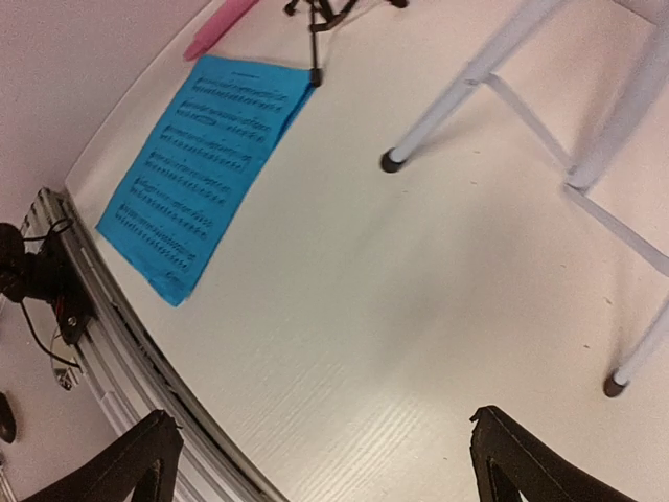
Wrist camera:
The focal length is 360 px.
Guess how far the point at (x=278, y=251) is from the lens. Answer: around 35 centimetres
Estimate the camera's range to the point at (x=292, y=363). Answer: around 31 centimetres
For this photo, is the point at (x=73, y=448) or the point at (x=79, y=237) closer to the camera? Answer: the point at (x=73, y=448)
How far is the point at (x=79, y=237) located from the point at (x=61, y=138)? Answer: around 19 centimetres
